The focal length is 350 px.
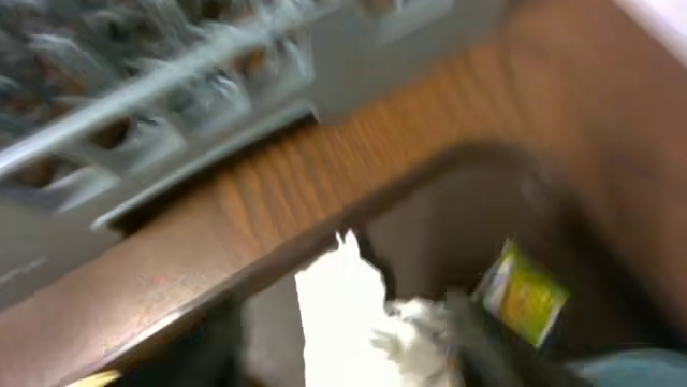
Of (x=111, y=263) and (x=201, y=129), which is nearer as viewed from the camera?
(x=201, y=129)

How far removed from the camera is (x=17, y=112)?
0.816 ft

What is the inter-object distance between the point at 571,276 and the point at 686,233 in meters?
0.082

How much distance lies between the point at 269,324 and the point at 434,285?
0.103 meters

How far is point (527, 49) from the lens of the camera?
0.260 m

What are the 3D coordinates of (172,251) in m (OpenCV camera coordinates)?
(-0.109, 0.038, 0.224)

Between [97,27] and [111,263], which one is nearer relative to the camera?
[111,263]

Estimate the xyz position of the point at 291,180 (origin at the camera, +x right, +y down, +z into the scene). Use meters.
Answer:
(-0.033, -0.008, 0.235)

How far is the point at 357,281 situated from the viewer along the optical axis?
0.210 meters

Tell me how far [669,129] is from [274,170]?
275 millimetres

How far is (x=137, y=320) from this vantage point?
213 millimetres

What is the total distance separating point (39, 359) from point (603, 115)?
1.315 ft

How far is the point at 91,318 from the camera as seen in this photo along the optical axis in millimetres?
214

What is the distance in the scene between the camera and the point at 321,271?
216mm

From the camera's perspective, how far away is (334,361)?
18.8 centimetres

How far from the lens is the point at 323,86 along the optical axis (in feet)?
0.658

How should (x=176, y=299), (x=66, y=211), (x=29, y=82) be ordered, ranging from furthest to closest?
(x=29, y=82) → (x=176, y=299) → (x=66, y=211)

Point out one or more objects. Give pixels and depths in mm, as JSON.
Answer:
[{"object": "light blue bowl", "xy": [644, 371], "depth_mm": 165}]
